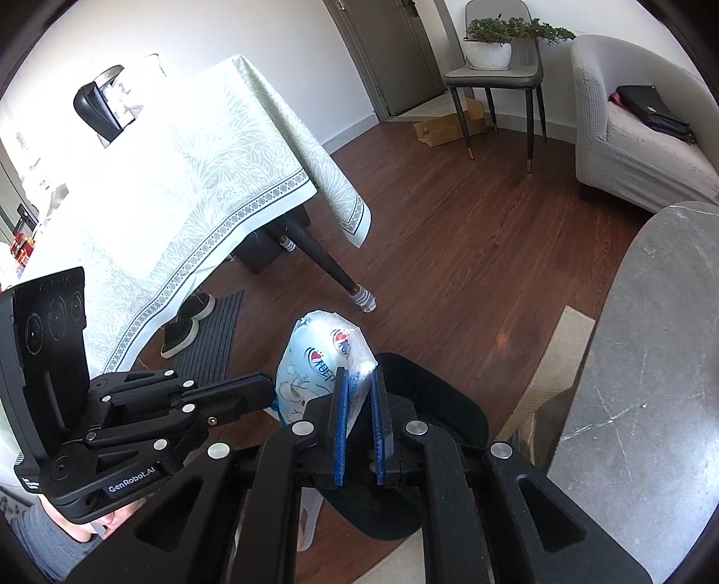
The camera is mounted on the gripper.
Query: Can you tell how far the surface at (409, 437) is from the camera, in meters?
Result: roughly 0.076 m
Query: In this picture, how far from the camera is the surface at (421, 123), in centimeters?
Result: roughly 133.9 cm
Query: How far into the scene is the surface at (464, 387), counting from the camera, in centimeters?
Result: roughly 58.8 cm
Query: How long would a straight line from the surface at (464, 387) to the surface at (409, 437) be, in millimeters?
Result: roughly 583 mm
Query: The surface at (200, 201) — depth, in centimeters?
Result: roughly 35.6 cm
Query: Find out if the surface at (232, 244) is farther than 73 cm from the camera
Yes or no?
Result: no
